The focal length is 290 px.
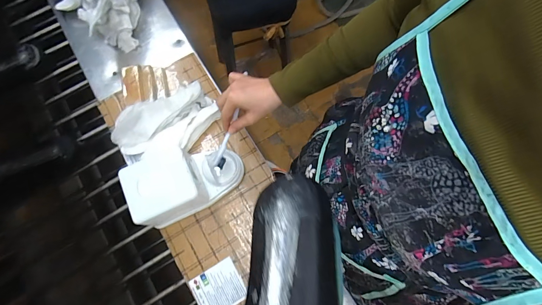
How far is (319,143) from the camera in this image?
456 millimetres

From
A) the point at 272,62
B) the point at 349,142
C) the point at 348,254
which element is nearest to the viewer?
the point at 349,142

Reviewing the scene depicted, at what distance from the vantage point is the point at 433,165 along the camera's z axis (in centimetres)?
22.2

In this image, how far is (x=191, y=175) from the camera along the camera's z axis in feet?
1.564

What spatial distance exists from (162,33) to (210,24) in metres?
1.066

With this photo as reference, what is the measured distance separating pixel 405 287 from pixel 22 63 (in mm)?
858

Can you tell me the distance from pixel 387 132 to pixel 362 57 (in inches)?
9.16

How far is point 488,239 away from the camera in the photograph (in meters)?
0.180

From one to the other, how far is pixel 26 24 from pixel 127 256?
0.686 m

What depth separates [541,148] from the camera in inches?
6.22

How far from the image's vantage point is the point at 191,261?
0.533 m

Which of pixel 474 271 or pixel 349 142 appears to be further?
pixel 349 142

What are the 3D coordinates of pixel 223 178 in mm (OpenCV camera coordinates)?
(-88, 49, 545)

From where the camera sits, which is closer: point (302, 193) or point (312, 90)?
point (302, 193)

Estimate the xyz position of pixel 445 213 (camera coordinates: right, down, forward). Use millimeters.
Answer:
(128, 44, 214)

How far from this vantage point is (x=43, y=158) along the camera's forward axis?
0.588 meters

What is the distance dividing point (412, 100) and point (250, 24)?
910mm

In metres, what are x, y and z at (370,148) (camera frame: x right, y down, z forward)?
(0.089, -0.004, 0.260)

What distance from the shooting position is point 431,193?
225 millimetres

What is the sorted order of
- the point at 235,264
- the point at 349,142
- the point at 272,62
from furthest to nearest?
1. the point at 272,62
2. the point at 235,264
3. the point at 349,142

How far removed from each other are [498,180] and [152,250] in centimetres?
87.1

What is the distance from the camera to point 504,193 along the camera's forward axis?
0.174 m
